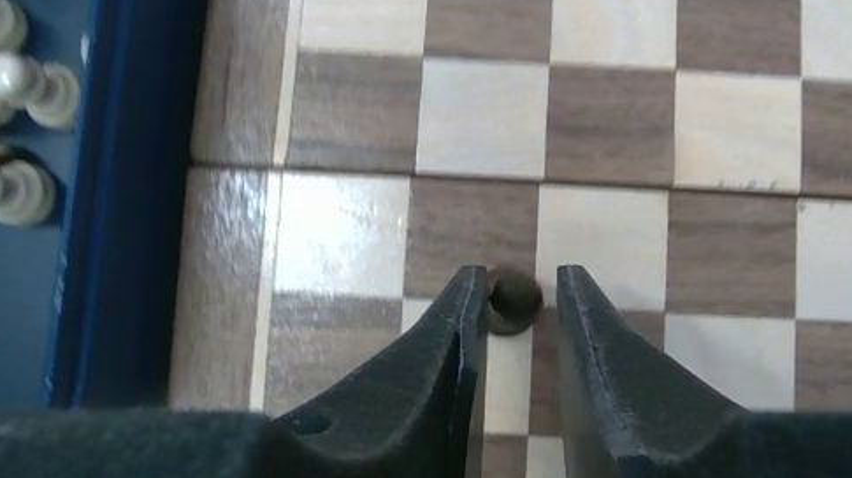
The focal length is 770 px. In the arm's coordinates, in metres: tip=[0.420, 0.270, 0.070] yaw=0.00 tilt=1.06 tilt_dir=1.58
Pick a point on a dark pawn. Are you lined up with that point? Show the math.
Dark pawn: at (517, 299)
Going straight down, the gripper lands at: (524, 287)
Gap right in the image ~ -0.002 m
Gap up in the image ~ -0.003 m
Image right, in the arm's axes = (cos(yaw), sin(yaw)) = (cos(0.00), sin(0.00)) = (1.000, 0.000)
Image up, in the arm's axes = (-sin(yaw), cos(yaw)) = (0.000, 1.000)
Move = gap right * image right + gap up * image up = -0.002 * (1.000, 0.000) + (-0.003) * (0.000, 1.000) = (-0.002, -0.003) m
Goal = tip + move = (0.420, 0.270) + (-0.002, -0.003) = (0.418, 0.267) m
Distance to move = sqrt((-0.002)**2 + (-0.003)**2) = 0.004 m
Lined up (within 0.02 m)? 0.004 < 0.02, so yes
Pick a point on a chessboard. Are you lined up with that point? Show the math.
Chessboard: at (770, 39)
Going straight down, the gripper lands at: (524, 287)
Gap right in the image ~ 0.060 m
Gap up in the image ~ 0.060 m
Image right, in the arm's axes = (cos(yaw), sin(yaw)) = (cos(0.00), sin(0.00)) = (1.000, 0.000)
Image up, in the arm's axes = (-sin(yaw), cos(yaw)) = (0.000, 1.000)
Move = gap right * image right + gap up * image up = 0.060 * (1.000, 0.000) + 0.060 * (0.000, 1.000) = (0.060, 0.060) m
Goal = tip + move = (0.420, 0.270) + (0.060, 0.060) = (0.480, 0.330) m
Distance to move = sqrt(0.060**2 + 0.060**2) = 0.085 m
Lined up (within 0.02 m)? 0.085 >= 0.02, so no
